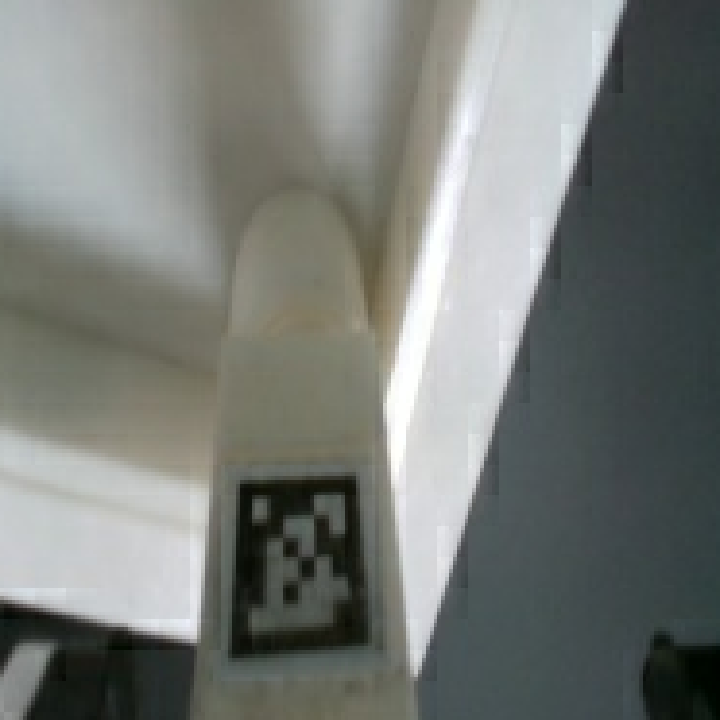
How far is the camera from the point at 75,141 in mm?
135

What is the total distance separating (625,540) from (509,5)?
5.02 inches

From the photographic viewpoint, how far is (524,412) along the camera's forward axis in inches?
7.05

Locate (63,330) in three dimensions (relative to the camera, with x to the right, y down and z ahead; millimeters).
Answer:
(-72, -4, 149)

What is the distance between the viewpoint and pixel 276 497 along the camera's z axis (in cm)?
9.9

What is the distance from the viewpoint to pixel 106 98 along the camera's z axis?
13.3 cm

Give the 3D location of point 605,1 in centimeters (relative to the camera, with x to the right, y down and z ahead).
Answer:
(4.5, -3.7, 11.2)

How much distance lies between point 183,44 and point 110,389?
0.049 m

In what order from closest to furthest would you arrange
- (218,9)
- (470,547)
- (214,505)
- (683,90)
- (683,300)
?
(214,505) → (218,9) → (683,90) → (683,300) → (470,547)

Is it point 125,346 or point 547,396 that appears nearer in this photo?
point 125,346

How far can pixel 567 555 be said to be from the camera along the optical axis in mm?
200

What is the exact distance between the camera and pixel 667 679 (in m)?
0.080

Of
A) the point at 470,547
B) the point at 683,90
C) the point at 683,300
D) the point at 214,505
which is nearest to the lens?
the point at 214,505

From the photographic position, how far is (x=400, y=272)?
0.136m

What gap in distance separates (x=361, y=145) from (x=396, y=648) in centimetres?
7.6

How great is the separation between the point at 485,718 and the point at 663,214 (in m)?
0.117

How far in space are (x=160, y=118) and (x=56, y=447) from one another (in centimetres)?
4.6

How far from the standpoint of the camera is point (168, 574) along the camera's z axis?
14.7 centimetres

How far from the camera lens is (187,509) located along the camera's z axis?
141 mm

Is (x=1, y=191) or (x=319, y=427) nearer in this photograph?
(x=319, y=427)

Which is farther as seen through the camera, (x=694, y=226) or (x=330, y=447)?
(x=694, y=226)

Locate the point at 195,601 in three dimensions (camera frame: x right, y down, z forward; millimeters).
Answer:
(-41, 34, 151)

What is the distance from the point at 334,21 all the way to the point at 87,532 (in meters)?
0.086
